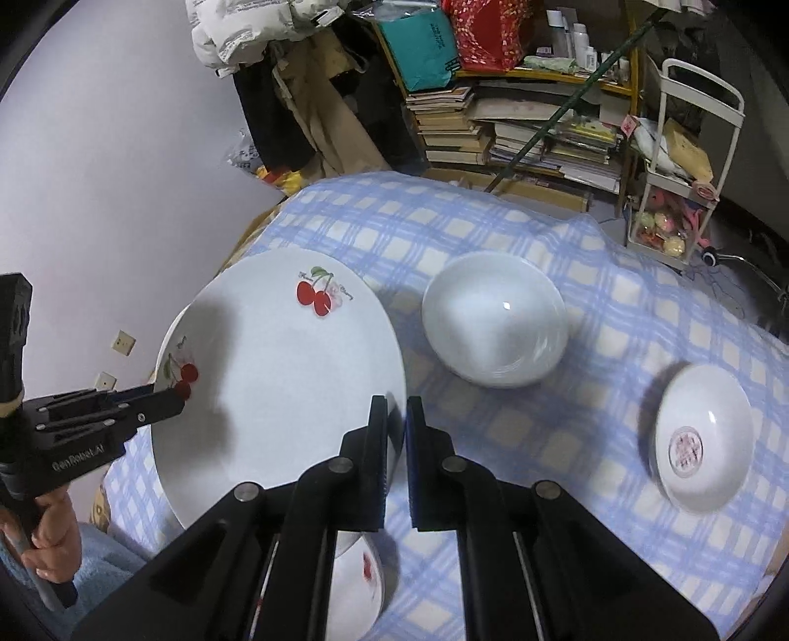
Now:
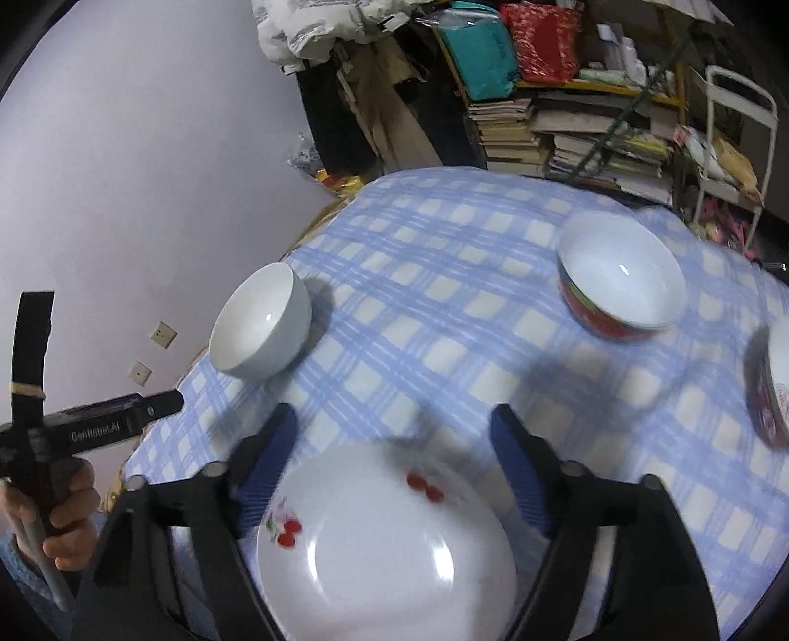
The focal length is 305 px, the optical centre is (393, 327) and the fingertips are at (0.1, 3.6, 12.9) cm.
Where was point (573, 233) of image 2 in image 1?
[456, 272]
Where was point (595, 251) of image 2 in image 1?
[479, 288]
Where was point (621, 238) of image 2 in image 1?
[506, 277]
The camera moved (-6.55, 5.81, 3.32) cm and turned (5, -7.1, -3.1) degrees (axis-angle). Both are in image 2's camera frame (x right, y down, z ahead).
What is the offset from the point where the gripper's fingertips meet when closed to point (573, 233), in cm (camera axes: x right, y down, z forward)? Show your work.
In image 1: (456, 272)
Lens distortion: too large to triangulate
Depth by eye ~ 19.9 cm
Right of the camera ~ 13.9 cm
Down from the camera ~ -7.3 cm
From the fingertips = (right, down, depth) - fingertips = (13.9, -7.3, 19.9) - (0.1, 3.6, 12.9) = (13.8, -10.9, 7.0) cm
Would closing now pinch that exact spot? no
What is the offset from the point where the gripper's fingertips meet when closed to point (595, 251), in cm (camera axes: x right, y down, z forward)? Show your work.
In image 1: (479, 288)
Lens distortion: too large to triangulate
Depth by eye ~ 21.2 cm
Right of the camera ~ 17.2 cm
Down from the camera ~ -6.4 cm
From the fingertips = (right, down, depth) - fingertips = (17.2, -6.4, 21.2) - (0.1, 3.6, 12.9) = (17.1, -10.0, 8.3) cm
Would closing now pinch that exact spot? no
